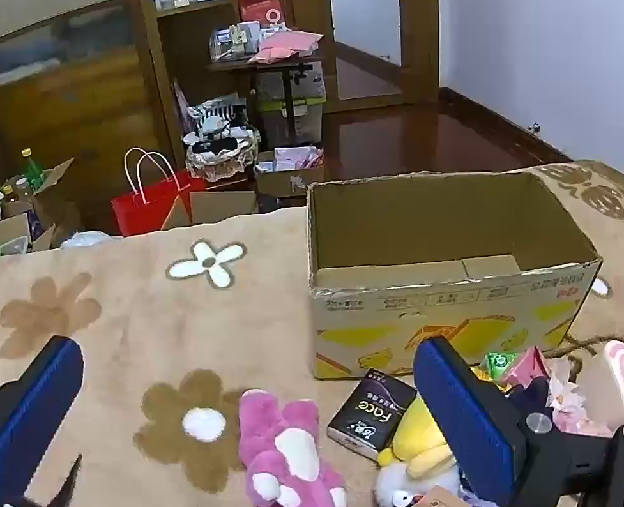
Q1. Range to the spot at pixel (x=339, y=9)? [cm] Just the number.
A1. 175.5

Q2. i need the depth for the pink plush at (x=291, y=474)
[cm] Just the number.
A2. 22.6

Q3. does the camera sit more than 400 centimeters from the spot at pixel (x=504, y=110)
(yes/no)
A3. no

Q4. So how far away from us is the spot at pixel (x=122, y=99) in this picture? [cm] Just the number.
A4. 121.1

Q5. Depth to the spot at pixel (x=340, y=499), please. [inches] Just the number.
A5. 9.0

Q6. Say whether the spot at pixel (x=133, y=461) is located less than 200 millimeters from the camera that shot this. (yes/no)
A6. no

